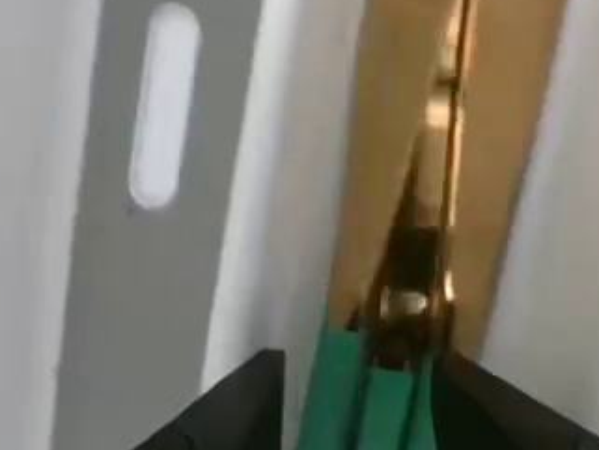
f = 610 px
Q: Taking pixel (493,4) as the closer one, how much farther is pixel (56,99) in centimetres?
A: 2.0
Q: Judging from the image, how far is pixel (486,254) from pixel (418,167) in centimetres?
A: 2.1
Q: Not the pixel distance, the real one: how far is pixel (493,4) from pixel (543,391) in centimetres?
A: 7.2
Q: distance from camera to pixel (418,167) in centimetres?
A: 11.0
